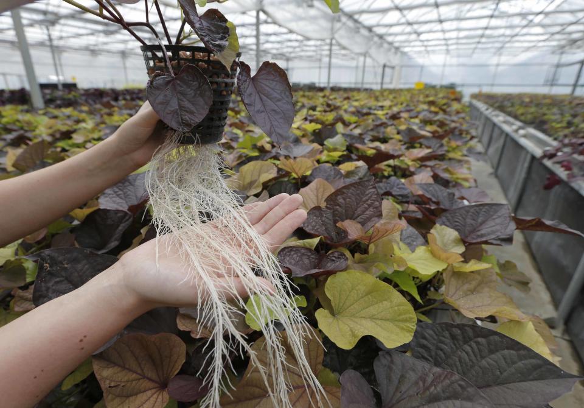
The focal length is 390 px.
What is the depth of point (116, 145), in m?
0.496
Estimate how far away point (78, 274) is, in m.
0.398
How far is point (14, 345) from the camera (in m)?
0.298
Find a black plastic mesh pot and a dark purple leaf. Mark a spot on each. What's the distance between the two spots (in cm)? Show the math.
Black plastic mesh pot: at (214, 78), depth ≈ 38.9 cm
Dark purple leaf: at (66, 271), depth ≈ 39.4 cm
Gap in the image plane ≈ 24.2 cm
Depth gap = 39.4 - 38.9 = 0.5 cm
Distance = √(gap in the image plane² + depth gap²) = √(24.2² + 0.5²) = 24.2 cm
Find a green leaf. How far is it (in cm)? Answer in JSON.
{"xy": [365, 310], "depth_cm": 35.5}
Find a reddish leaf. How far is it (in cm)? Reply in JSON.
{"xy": [267, 98], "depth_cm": 37.4}
